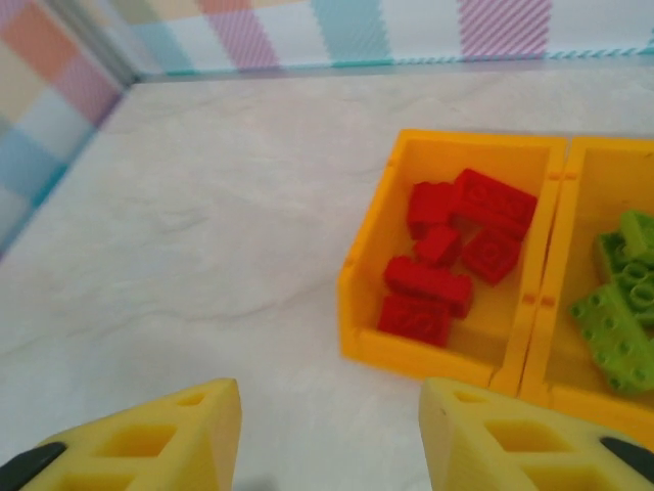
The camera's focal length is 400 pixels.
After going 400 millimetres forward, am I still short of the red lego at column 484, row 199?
no
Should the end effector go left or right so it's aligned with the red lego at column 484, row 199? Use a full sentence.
With the gripper as reference, the red lego at column 484, row 199 sits to the right.
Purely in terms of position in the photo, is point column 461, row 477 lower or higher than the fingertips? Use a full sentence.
Point column 461, row 477 is lower in the photo.
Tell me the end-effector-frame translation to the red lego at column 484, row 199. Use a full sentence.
Using the gripper's own axes, the move from the fingertips to the red lego at column 484, row 199 is 123 millimetres right, 31 millimetres down and 225 millimetres forward.
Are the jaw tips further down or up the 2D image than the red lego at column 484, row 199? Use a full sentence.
The jaw tips are further down in the 2D image.
